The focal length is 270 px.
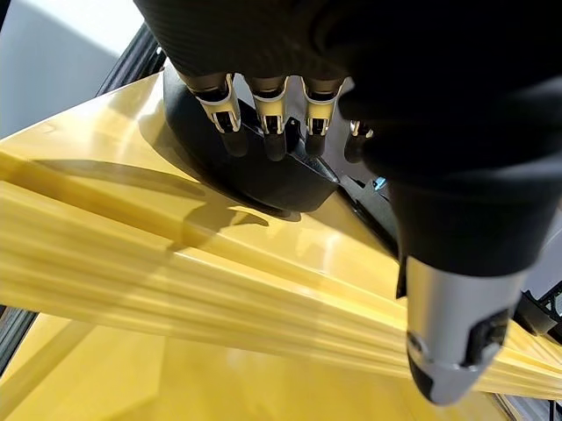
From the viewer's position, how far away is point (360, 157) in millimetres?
176

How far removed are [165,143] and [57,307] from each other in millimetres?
113

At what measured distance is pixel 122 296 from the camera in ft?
0.328

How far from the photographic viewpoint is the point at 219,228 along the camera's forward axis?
123 mm

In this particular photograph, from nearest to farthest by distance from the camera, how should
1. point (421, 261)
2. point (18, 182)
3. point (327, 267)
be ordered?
point (421, 261), point (18, 182), point (327, 267)

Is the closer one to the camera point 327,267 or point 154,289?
point 154,289

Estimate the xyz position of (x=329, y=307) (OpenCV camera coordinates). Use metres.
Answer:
(0.021, 0.040, 0.137)

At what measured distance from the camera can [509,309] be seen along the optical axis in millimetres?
62

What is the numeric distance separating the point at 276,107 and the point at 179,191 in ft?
0.215

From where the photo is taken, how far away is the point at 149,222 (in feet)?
0.348

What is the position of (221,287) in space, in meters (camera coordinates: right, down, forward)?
(-0.026, 0.025, 0.111)

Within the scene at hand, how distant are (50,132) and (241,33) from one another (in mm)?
91

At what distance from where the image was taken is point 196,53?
0.079 meters

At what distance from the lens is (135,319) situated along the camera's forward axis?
10.6 centimetres

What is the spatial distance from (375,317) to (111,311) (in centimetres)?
12.9

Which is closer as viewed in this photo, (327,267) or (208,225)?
(208,225)

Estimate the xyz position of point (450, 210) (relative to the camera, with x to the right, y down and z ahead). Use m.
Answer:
(0.031, -0.003, 0.053)

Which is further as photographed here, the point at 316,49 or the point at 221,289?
the point at 221,289

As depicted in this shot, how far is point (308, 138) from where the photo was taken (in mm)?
177

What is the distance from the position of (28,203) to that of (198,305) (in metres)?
0.064

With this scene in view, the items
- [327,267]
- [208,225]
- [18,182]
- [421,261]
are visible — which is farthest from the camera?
[327,267]

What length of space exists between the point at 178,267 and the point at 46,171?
0.052 m

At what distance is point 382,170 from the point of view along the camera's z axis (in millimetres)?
60
